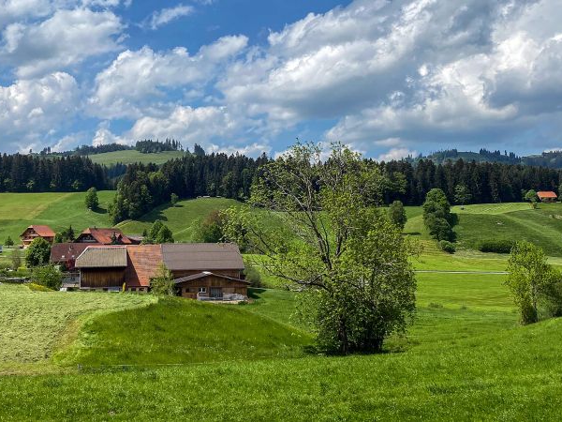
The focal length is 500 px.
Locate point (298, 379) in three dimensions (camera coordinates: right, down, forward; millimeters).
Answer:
(723, 7261, 21798)

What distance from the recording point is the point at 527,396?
696 inches

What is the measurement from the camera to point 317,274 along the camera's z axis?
32599 millimetres

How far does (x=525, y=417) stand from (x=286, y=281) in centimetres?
2020

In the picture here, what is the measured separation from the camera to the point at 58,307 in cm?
4201

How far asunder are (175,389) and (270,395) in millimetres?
3909

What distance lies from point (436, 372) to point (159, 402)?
12.1 m

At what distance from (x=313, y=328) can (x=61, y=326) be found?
19.2m

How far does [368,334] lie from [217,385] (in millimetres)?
15678

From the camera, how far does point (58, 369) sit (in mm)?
27782

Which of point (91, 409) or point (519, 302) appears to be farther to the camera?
point (519, 302)

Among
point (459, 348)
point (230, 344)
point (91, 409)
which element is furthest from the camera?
point (230, 344)

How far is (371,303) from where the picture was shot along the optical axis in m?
33.0

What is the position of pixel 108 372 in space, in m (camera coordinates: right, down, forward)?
(-8.87, 8.29, 25.20)

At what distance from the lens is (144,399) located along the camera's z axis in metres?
18.4

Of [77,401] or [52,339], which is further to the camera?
[52,339]

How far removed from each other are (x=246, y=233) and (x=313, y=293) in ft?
19.7

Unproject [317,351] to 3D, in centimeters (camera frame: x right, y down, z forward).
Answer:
(264, 1017, 3676)

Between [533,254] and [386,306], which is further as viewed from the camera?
[533,254]

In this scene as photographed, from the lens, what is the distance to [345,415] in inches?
637

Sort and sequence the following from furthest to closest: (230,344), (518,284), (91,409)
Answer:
(518,284)
(230,344)
(91,409)

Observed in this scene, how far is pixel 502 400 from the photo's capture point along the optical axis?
57.2 ft

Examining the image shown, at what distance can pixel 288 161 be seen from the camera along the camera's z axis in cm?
3648
